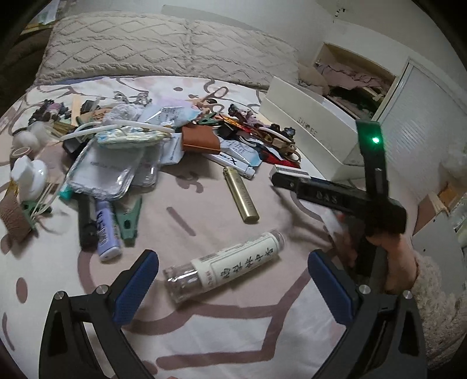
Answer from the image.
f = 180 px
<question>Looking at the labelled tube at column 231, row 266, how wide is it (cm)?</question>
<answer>2.5</answer>
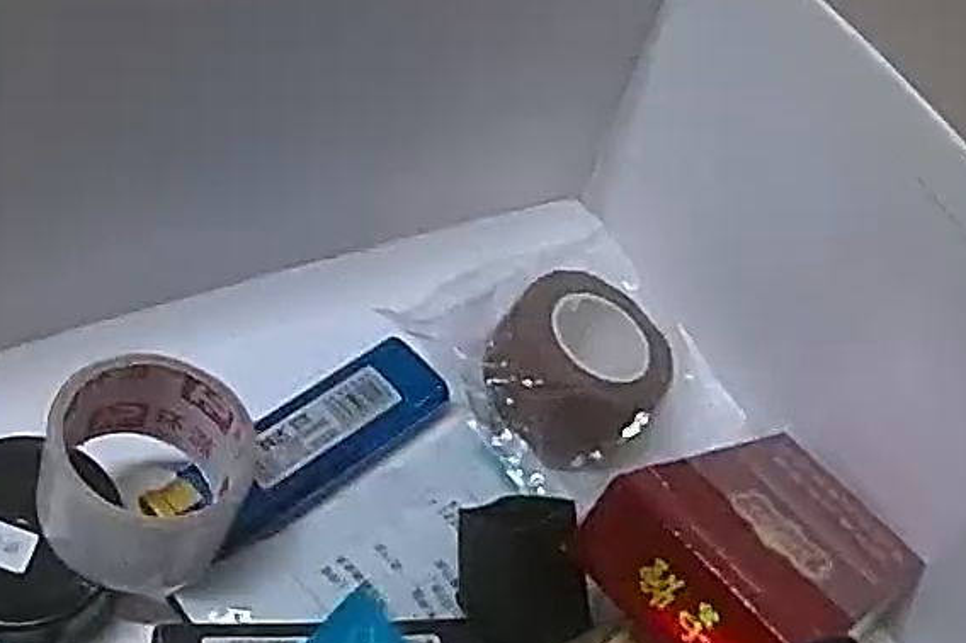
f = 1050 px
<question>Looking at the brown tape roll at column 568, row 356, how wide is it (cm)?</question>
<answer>4.5</answer>
